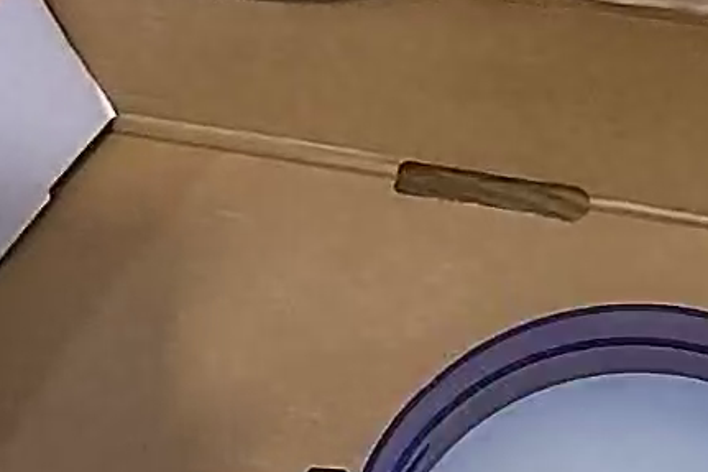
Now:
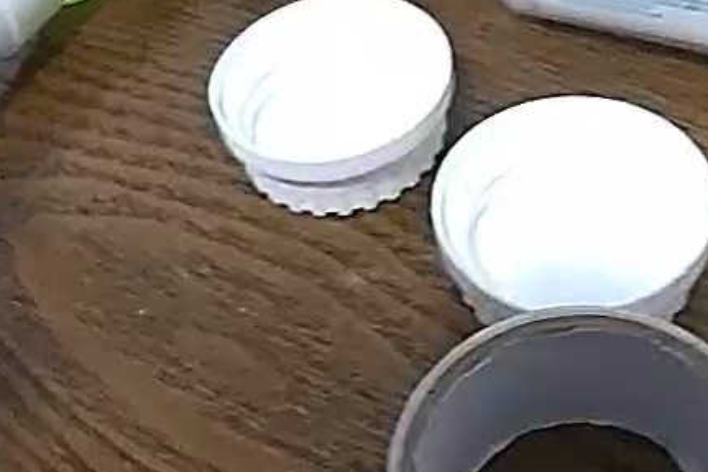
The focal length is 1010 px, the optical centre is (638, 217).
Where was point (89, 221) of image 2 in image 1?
out of view
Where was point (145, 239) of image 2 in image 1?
out of view
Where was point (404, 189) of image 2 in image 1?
out of view
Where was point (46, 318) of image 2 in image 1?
out of view
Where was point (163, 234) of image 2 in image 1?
out of view
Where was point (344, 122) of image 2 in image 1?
out of view
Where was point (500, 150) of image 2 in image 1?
out of view
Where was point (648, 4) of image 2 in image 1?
out of view
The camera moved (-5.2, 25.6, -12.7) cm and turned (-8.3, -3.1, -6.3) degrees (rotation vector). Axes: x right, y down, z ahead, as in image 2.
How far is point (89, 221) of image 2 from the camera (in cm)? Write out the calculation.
Same point in image 1: out of view, so can't triangulate
Estimated depth ≈ 15.7 cm
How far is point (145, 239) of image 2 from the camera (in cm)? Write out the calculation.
Same point in image 1: out of view, so can't triangulate
Estimated depth ≈ 15.6 cm
